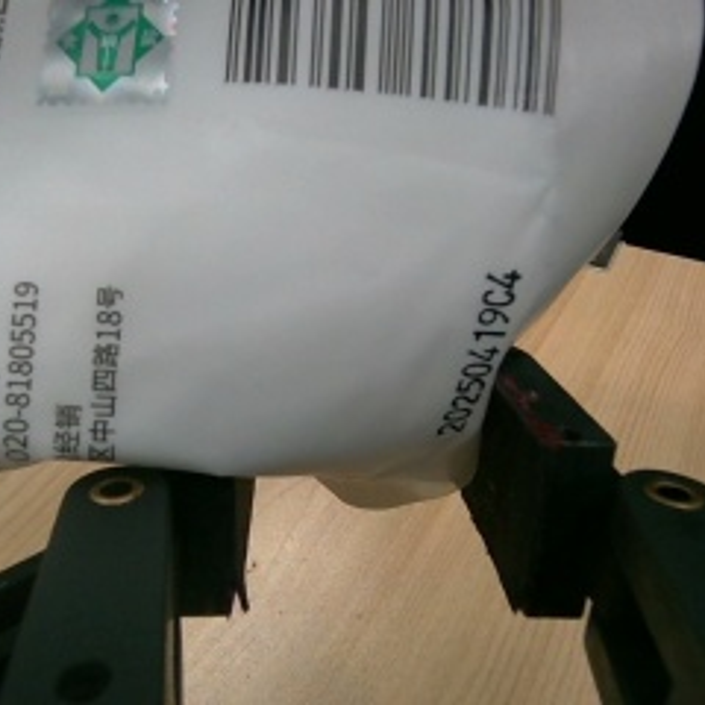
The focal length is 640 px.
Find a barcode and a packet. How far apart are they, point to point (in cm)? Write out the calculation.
Barcode: pixel (468, 51), depth: about 6.4 cm
Packet: pixel (104, 230), depth: about 6.1 cm
Offset across the image: about 4.0 cm
Depth offset = 6.4 - 6.1 = 0.3 cm
Total distance = sqrt(offset across the image^2 + depth offset^2) = sqrt(4.0^2 + 0.3^2) = 4.0 cm
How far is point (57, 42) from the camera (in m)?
0.064
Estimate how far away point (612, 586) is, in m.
0.069
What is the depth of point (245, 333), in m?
0.064
